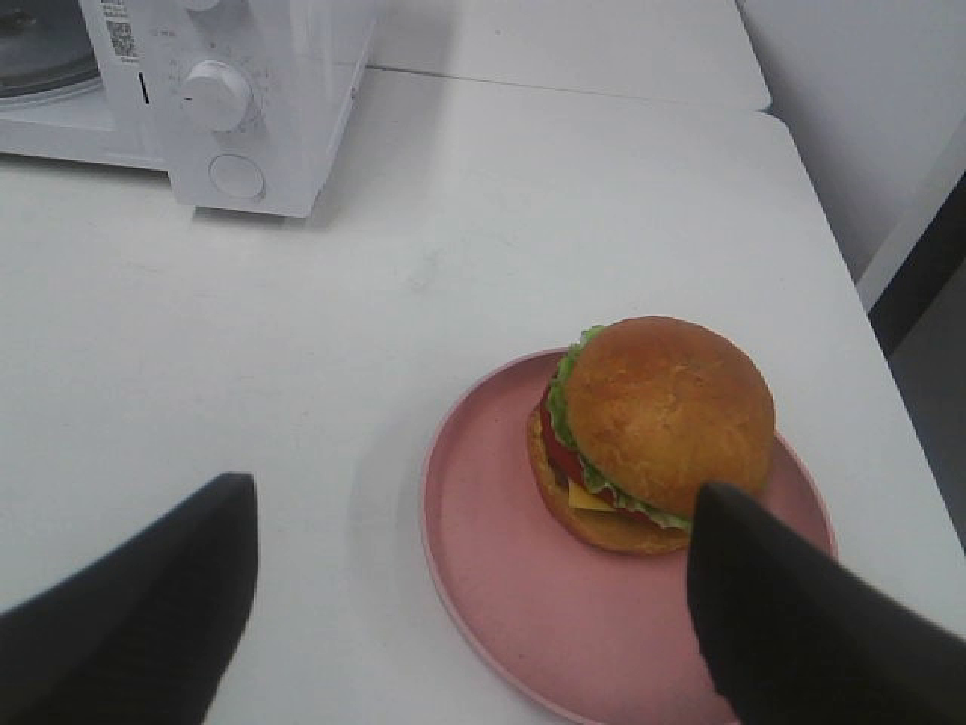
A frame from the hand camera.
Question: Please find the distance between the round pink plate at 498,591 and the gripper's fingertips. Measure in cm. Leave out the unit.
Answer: 25.1

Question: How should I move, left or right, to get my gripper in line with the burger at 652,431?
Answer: right

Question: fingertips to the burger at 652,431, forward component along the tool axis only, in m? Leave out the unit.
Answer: 0.187

